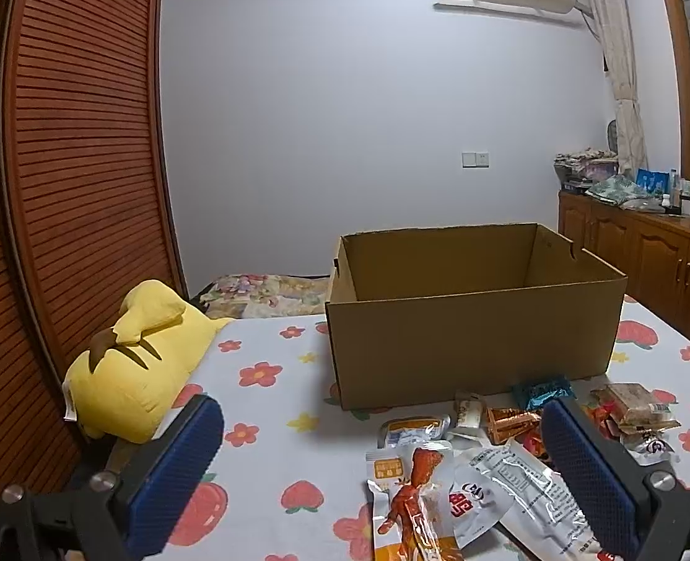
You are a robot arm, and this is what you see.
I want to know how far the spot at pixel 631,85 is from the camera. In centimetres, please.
151 cm
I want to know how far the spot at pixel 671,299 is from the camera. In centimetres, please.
119 cm
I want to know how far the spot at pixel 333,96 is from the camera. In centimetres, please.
200 cm
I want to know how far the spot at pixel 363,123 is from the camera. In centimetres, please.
205 cm
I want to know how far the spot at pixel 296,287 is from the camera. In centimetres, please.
151 cm
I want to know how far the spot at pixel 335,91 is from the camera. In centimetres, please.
199 cm
